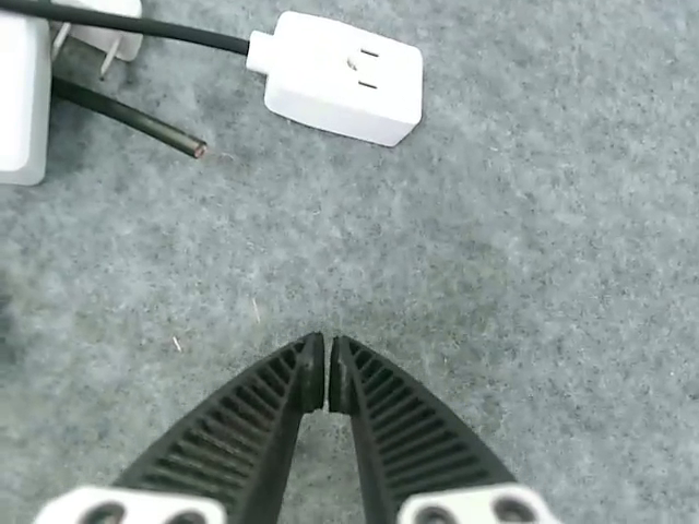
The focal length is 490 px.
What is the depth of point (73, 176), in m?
0.14
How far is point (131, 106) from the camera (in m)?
0.15
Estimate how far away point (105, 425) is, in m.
0.13
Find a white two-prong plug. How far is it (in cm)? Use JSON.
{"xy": [341, 79], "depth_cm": 15.8}
